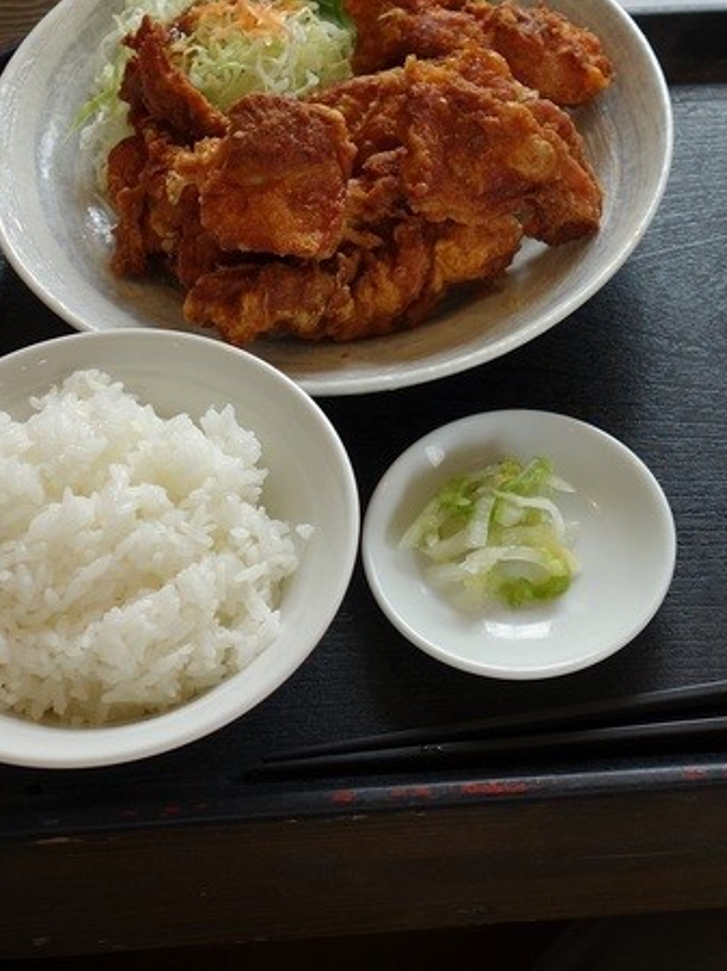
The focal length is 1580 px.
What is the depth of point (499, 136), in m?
0.523
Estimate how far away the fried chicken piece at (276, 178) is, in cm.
50.9
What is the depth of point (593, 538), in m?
0.476
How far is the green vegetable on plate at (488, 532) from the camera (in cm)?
47.5
